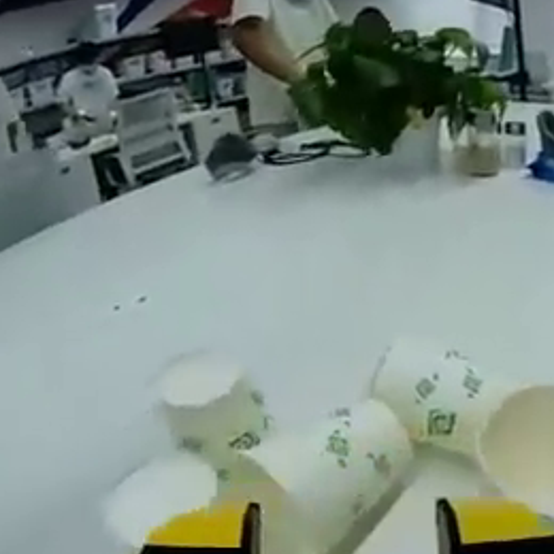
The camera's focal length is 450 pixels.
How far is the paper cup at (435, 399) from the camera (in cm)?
26.7
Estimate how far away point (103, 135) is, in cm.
290.6
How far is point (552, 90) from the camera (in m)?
3.193
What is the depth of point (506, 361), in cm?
34.7
